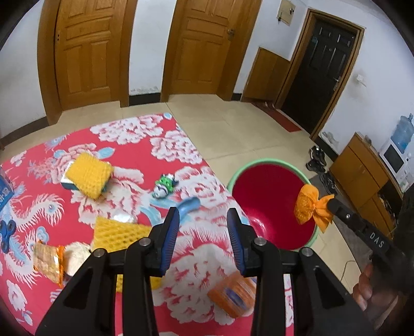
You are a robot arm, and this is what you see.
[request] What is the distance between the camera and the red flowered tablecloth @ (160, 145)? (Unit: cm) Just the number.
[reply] 31.6
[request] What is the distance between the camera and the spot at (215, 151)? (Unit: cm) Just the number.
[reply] 123.5
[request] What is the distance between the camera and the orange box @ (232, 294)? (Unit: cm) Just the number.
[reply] 13.0
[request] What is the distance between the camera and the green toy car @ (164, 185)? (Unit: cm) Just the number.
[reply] 22.9
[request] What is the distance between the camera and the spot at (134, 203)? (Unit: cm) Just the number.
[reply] 21.7
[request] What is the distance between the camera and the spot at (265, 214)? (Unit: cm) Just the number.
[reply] 51.5
